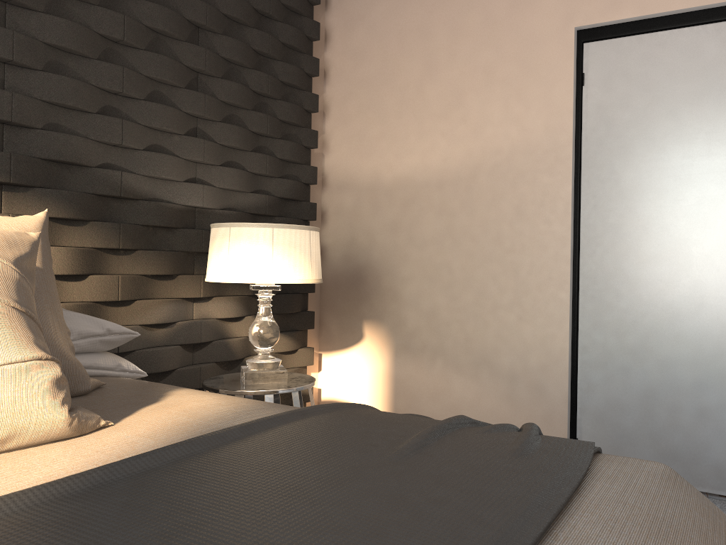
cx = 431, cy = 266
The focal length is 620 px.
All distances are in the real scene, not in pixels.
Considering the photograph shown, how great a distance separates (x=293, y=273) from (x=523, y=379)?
1279mm

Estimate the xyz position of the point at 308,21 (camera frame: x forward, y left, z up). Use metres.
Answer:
(3.38, 0.67, 1.33)

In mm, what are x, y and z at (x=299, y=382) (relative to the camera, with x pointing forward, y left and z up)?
(2532, 537, -470)

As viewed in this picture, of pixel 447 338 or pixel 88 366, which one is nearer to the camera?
pixel 88 366

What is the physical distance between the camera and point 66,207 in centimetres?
219

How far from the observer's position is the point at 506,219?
3.09 metres

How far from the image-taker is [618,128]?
2.88m

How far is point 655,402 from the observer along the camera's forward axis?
279cm

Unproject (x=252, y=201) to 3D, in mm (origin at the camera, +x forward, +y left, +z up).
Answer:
(3025, 871, 316)

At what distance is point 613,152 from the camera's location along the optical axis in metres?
2.89

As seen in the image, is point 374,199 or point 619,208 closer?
point 619,208

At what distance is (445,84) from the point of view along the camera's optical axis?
326cm

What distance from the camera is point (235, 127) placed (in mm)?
2900

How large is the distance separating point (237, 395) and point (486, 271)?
1.36 metres

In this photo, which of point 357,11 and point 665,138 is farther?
point 357,11

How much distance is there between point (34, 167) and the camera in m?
2.11

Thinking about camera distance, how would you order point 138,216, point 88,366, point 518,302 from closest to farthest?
point 88,366, point 138,216, point 518,302

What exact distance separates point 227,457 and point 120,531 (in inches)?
10.9

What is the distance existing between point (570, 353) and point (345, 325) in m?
1.29

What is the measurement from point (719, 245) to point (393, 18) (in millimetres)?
2058

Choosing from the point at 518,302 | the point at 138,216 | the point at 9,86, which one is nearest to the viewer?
the point at 9,86

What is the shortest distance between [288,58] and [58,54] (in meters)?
1.26

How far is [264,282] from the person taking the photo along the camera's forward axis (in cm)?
233
